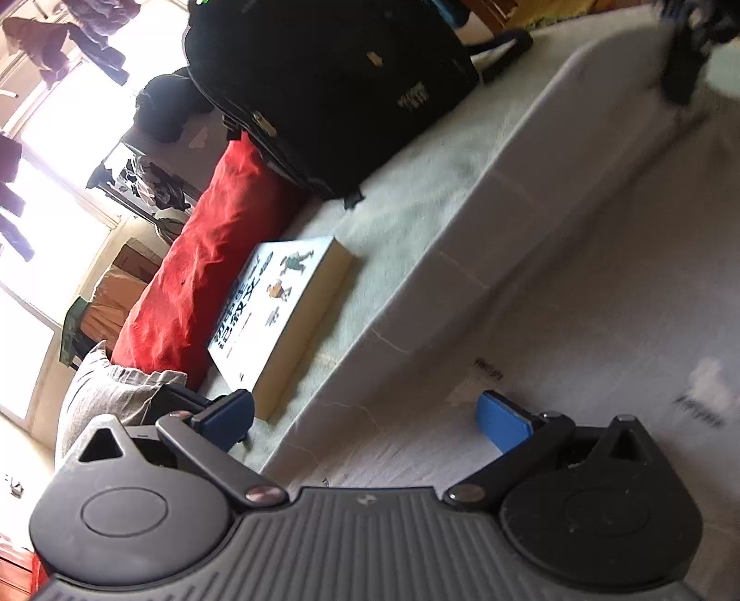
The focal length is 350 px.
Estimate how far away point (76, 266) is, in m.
1.60
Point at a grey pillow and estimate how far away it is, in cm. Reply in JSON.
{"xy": [101, 387], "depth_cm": 43.2}
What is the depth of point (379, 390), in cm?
19.3
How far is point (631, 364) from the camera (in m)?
0.10
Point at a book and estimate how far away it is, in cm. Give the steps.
Position in the image: (281, 295)
Opposite edges: (231, 388), (311, 239)
Size in the image = sqrt((311 - 231)^2 + (388 - 239)^2) = 169 px
Actual size: about 18.1 cm
Distance from the camera = focal length * actual size / size in the image = 350 * 18.1 / 169 = 37.5 cm
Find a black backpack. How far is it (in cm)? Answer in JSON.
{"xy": [329, 86], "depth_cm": 37.7}
